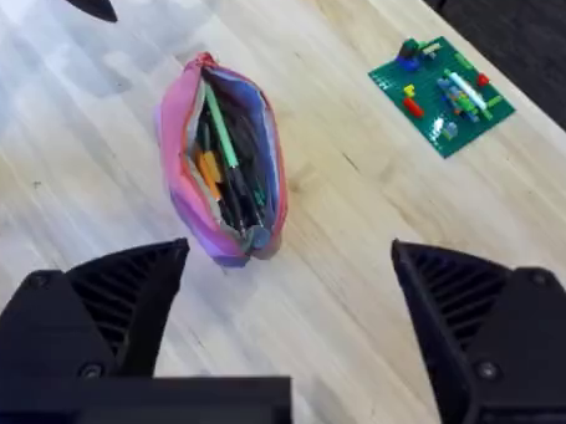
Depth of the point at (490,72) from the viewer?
roughly 26.8 inches
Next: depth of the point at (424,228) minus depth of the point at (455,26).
roughly -59.0 inches
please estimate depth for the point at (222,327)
roughly 17.9 inches
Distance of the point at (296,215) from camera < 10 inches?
no
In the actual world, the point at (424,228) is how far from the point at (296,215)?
roughly 6.2 inches
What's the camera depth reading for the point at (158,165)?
roughly 20.3 inches
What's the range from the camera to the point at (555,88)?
roughly 78.7 inches
